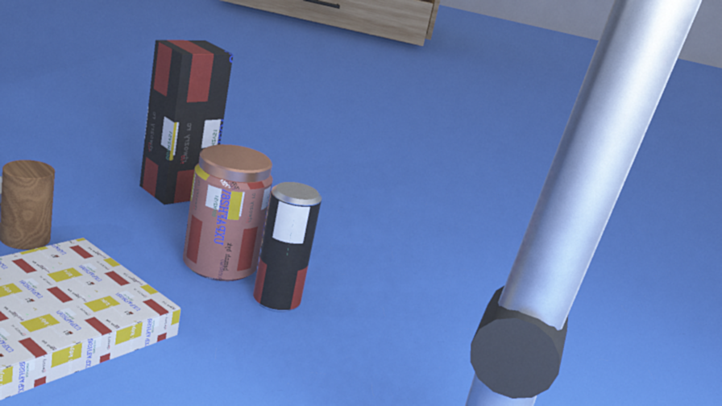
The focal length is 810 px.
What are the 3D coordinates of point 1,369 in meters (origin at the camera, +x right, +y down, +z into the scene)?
(-0.288, 0.133, 0.649)

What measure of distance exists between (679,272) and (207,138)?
2.360ft

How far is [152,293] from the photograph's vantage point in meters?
0.799

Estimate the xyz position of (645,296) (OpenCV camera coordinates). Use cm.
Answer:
(39.0, 12.7, 111.0)

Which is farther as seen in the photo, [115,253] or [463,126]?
[463,126]

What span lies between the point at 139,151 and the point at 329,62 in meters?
0.879

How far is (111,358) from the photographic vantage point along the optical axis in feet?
2.425

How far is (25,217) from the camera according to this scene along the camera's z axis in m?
0.870

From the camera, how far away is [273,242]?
84.3 cm

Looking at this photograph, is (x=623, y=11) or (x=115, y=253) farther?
(x=115, y=253)

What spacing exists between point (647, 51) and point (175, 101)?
0.675 m

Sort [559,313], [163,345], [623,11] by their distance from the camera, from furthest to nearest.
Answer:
1. [163,345]
2. [559,313]
3. [623,11]

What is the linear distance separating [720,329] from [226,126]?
83.7 centimetres

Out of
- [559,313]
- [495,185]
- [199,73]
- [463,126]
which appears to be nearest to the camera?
[559,313]

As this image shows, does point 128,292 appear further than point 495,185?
No

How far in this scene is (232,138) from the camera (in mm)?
1356

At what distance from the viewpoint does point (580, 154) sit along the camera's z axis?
49.6 cm

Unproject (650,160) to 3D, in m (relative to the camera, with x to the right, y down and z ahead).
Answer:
(0.635, -0.093, 1.779)

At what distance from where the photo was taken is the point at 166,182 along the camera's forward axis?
41.34 inches

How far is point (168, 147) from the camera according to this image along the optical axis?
1.037 meters

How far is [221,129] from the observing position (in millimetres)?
1075

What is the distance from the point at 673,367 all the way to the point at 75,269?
672 mm

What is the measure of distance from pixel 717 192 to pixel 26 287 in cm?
137.2
